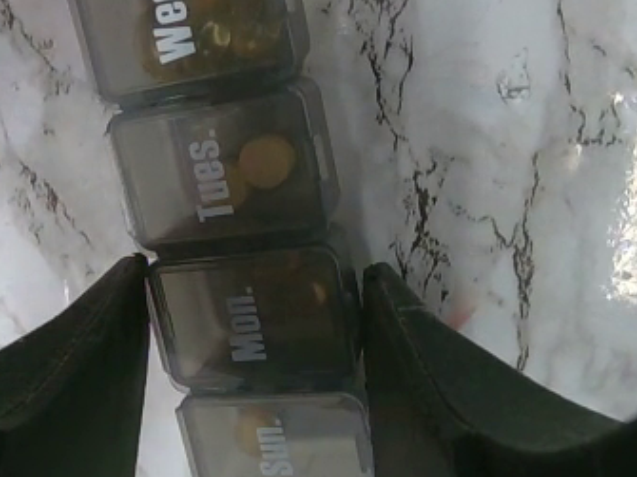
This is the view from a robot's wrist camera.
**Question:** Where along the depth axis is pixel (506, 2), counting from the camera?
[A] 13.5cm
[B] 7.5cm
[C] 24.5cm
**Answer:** [A] 13.5cm

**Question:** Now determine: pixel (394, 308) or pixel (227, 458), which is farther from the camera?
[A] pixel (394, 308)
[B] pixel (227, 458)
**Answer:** [B] pixel (227, 458)

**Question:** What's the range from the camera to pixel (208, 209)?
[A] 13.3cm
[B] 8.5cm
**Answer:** [A] 13.3cm

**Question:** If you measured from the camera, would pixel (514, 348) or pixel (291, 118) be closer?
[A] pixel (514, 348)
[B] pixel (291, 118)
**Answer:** [B] pixel (291, 118)

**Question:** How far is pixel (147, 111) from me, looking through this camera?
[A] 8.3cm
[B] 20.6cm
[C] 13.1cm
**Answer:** [C] 13.1cm

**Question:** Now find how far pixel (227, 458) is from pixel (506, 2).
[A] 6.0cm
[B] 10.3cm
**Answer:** [B] 10.3cm

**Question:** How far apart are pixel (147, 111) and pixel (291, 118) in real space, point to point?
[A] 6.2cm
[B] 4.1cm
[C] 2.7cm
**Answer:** [C] 2.7cm

